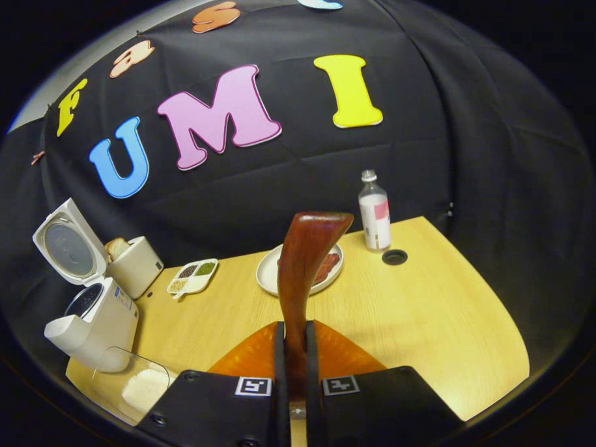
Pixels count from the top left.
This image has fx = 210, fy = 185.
* **direct distance the wooden spoon at pixel (302,271)–the bottle at pixel (374,213):** 32.5 centimetres
* **the bottle at pixel (374,213) distance to camera:** 38.1 centimetres
* **true distance the toaster at pixel (136,264) to the table at pixel (395,257):** 77.2 centimetres
* **point-to-point distance the divided dish at pixel (193,275)–the spot at (213,236):** 19.8 centimetres
* **range to the table at pixel (395,257):** 38.6 centimetres
* **nearer item, the divided dish at pixel (193,275) vs the wooden spoon at pixel (302,271):** The wooden spoon
* **farther from camera (the spot at (249,365) vs the toaster at pixel (136,264)):** The toaster at pixel (136,264)
